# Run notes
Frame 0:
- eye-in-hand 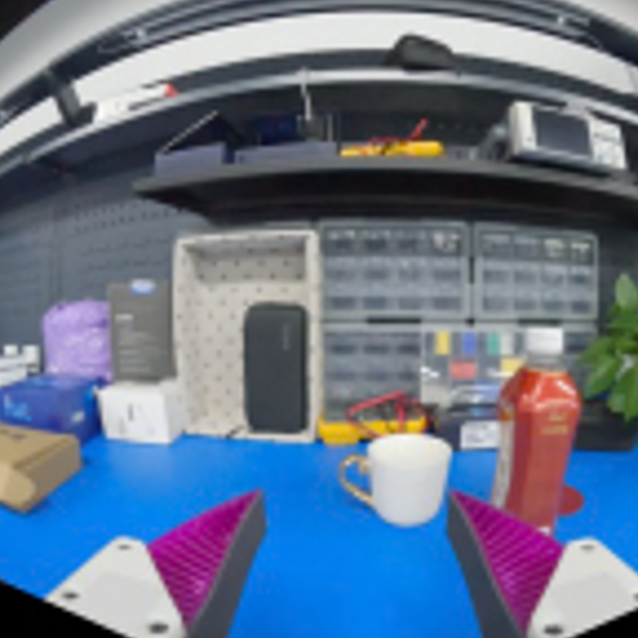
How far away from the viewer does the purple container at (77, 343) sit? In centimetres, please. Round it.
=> around 69 cm
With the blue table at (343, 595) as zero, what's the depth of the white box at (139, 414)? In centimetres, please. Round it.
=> around 35 cm
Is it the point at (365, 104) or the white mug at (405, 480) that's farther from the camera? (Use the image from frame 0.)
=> the point at (365, 104)
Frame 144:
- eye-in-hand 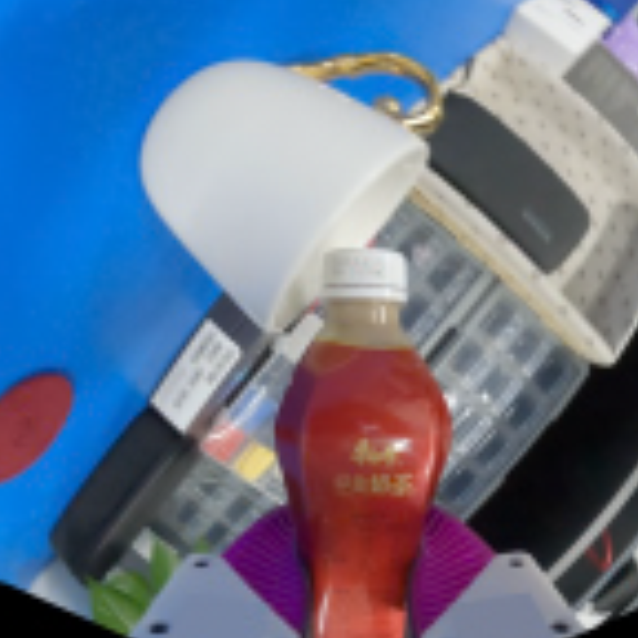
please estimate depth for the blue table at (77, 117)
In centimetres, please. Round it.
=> around 9 cm
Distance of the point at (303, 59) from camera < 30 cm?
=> yes
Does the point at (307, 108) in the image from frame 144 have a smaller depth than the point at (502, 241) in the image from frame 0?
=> yes
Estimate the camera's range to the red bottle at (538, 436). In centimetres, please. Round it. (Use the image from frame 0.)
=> around 23 cm
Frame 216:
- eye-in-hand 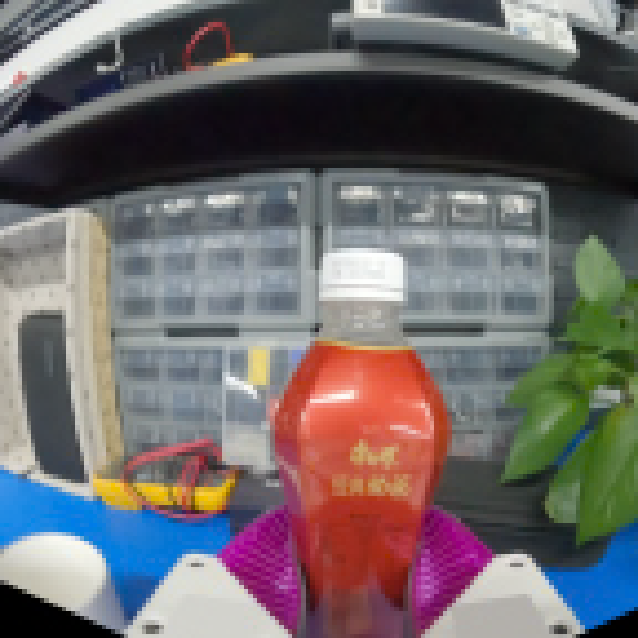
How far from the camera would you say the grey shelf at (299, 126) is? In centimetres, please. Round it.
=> around 43 cm
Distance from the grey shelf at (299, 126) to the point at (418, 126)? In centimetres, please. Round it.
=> around 14 cm
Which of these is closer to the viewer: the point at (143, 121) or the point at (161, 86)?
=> the point at (161, 86)
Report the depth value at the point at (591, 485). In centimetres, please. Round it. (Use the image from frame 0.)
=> around 39 cm
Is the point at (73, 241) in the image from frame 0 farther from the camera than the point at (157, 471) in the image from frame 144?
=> yes
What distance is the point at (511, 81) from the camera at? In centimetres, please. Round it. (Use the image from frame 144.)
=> around 40 cm
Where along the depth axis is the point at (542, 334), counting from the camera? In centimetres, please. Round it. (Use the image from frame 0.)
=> around 25 cm
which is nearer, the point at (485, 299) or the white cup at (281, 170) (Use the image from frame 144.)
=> the white cup at (281, 170)
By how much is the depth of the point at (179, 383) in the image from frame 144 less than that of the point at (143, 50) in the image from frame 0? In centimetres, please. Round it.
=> 35 cm
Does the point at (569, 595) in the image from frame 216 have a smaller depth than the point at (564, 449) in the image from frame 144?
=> yes
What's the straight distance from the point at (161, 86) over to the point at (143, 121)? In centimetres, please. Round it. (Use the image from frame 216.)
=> around 7 cm
